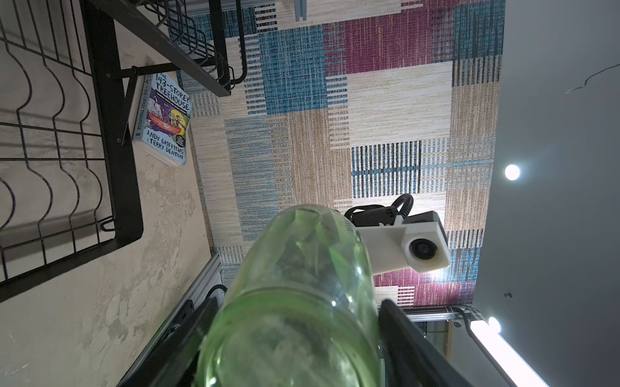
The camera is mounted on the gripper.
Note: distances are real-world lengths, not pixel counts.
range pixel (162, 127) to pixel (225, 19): 36.7 cm
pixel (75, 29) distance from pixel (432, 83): 80.7 cm
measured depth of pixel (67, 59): 32.3 cm
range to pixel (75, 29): 33.6 cm
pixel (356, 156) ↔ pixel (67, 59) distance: 65.8 cm
